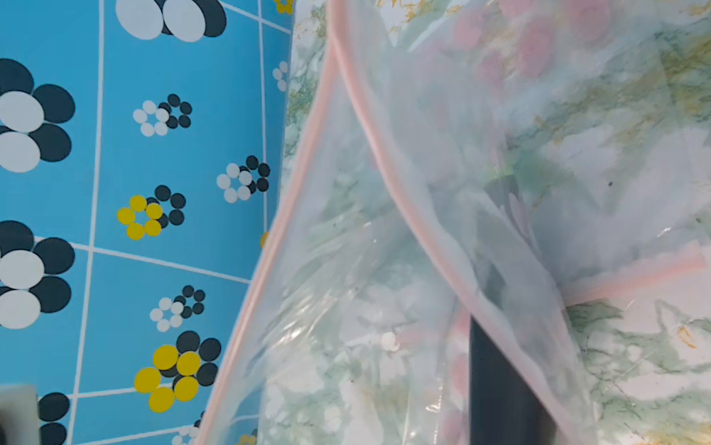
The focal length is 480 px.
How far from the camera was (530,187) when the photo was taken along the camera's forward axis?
0.319m

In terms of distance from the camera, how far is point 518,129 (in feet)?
1.092

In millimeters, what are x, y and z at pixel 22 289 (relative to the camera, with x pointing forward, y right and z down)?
(484, -318, 63)

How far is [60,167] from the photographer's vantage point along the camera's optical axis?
1.664 feet

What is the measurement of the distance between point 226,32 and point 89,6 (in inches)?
5.65

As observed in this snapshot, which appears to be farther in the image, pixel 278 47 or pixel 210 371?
pixel 278 47

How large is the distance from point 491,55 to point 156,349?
45.9 cm

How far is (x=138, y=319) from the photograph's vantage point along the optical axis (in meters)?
0.548

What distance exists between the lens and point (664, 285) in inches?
9.73

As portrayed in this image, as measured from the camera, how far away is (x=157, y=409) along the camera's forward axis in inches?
21.90

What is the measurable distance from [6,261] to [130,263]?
10.6cm

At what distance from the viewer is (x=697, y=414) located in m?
0.225

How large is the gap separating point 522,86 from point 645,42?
0.261ft

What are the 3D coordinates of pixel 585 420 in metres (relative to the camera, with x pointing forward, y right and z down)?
(0.261, 0.136, 0.109)

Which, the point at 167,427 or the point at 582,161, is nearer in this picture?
the point at 582,161

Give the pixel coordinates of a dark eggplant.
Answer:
[501, 441]

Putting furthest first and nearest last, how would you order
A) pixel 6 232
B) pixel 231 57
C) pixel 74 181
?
1. pixel 231 57
2. pixel 74 181
3. pixel 6 232

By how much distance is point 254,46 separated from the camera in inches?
25.17
